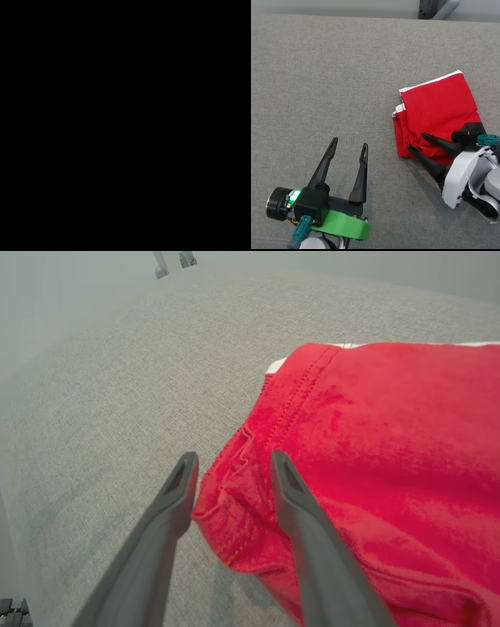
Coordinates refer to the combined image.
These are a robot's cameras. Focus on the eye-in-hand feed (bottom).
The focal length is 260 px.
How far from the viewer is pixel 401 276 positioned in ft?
1.818

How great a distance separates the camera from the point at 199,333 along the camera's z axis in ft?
0.974

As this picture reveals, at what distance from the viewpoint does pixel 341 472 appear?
0.115 metres

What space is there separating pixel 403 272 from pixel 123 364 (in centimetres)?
58.9

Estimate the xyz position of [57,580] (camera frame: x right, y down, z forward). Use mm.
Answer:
(-140, 104, 171)

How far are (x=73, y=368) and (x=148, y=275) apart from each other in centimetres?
79.5

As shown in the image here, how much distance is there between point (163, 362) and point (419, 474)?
0.254 metres

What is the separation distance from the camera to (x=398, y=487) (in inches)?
4.40

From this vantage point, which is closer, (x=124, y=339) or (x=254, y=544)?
(x=254, y=544)

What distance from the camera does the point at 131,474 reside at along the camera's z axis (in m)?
0.199

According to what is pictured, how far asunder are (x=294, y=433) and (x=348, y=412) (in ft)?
0.084

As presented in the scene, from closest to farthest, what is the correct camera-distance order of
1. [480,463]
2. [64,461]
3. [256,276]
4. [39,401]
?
[480,463] < [64,461] < [39,401] < [256,276]

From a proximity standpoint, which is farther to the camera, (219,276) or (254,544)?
(219,276)

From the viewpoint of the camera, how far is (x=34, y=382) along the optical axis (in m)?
0.337

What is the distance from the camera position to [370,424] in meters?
0.118

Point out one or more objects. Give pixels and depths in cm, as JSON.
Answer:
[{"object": "garment", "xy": [412, 434], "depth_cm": 11.3}]

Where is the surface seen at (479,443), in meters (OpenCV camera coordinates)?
(0.090, 0.002, 0.107)

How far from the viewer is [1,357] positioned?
0.655m
